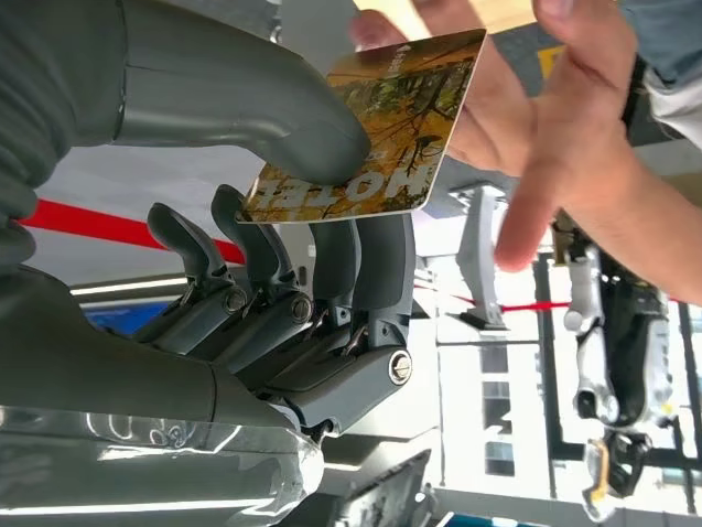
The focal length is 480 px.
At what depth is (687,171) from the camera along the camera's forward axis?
2.494 metres

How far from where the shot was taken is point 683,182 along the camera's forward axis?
2.496 m

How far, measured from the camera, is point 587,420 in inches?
60.81

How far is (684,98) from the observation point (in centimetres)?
77.9

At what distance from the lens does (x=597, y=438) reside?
1.637 meters

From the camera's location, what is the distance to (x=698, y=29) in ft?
2.345
